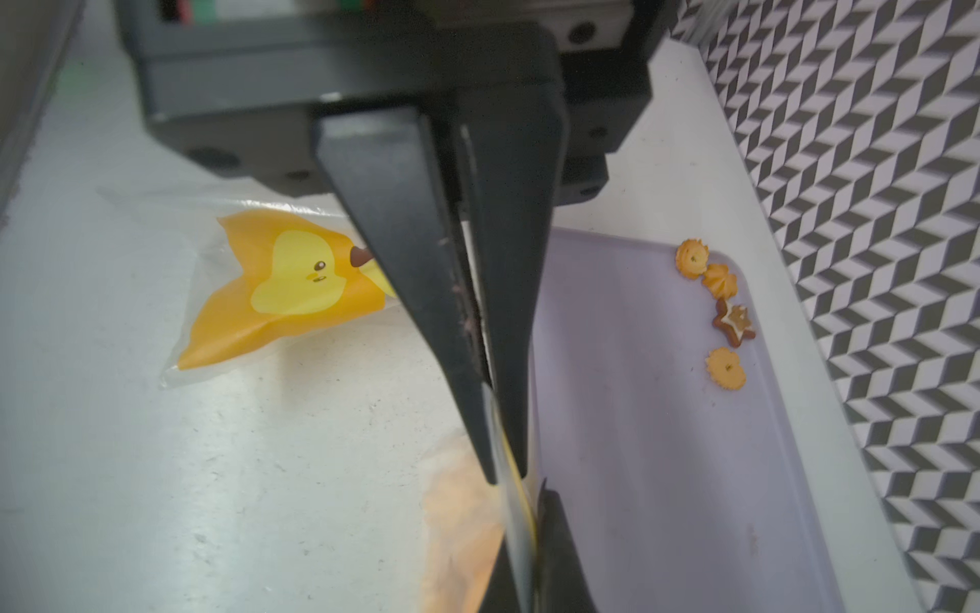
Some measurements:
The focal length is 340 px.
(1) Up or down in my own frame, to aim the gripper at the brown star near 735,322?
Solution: Down
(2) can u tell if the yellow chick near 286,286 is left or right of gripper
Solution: Left
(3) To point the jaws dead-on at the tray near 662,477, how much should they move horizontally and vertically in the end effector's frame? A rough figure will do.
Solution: Right: 14 centimeters / down: 17 centimeters
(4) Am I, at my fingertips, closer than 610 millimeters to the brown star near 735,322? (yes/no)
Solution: Yes
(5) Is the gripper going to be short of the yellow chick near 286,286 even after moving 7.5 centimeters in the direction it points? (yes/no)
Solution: Yes
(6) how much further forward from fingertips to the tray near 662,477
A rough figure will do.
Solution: 15 centimeters
